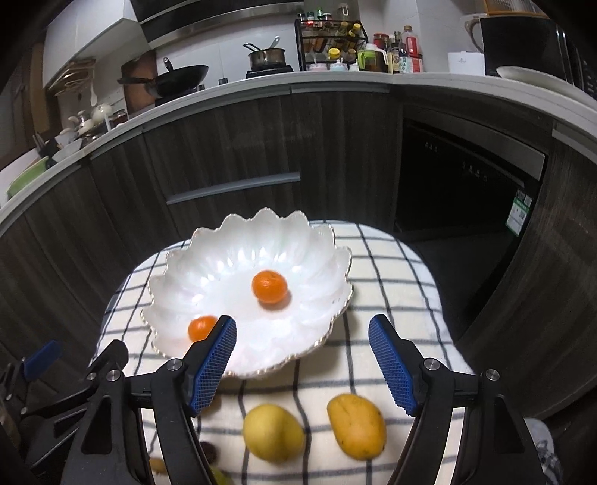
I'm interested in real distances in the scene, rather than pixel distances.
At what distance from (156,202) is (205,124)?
414 millimetres

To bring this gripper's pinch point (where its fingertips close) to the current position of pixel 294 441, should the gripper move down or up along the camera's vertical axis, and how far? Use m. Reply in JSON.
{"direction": "down", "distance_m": 0.120}

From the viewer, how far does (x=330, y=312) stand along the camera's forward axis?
265 millimetres

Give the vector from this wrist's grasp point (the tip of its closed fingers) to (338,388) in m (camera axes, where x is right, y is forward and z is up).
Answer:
(0.040, 0.092, -0.108)

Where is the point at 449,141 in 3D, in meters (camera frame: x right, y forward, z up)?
(0.392, 0.460, 0.307)

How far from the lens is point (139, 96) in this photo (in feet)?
2.906

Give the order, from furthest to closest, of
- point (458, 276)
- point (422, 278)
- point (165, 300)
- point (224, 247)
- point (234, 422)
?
1. point (458, 276)
2. point (224, 247)
3. point (422, 278)
4. point (165, 300)
5. point (234, 422)

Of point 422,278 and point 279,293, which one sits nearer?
point 279,293

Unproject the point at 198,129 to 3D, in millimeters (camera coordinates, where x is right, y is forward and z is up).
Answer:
(-377, 685, 465)

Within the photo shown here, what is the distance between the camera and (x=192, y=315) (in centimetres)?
30.4

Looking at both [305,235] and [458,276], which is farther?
[458,276]

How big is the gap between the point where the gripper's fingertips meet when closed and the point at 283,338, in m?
0.158

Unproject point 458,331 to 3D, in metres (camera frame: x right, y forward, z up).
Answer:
(0.469, 0.546, -0.223)

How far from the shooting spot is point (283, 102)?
0.659 meters

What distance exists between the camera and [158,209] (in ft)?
2.850

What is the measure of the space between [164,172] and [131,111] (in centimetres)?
78.7

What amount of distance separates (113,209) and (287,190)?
0.862 meters

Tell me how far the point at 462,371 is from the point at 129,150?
1.166 m

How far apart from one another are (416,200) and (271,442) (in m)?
0.817

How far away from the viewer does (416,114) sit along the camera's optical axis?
57.5 centimetres

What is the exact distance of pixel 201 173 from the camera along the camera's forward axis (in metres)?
0.802

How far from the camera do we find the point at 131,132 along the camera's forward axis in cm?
62.4

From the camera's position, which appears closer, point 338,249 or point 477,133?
point 338,249

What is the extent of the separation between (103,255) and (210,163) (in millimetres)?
698

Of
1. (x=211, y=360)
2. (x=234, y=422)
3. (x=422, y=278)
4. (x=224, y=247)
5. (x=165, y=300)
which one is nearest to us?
(x=211, y=360)

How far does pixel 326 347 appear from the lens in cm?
26.3

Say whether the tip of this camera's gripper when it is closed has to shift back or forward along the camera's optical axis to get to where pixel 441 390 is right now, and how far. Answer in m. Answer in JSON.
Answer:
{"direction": "back", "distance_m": 0.072}
